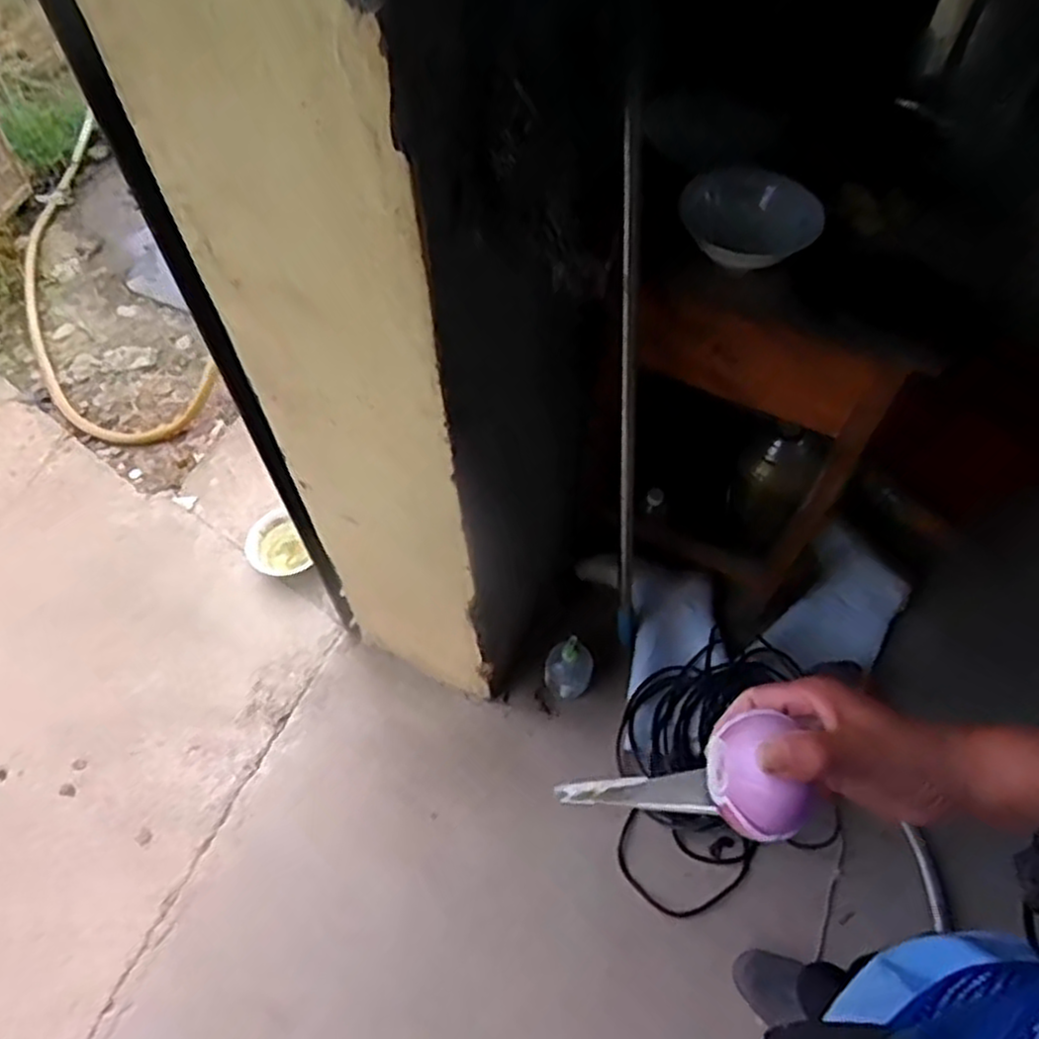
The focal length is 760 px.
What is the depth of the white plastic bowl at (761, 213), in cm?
97.2
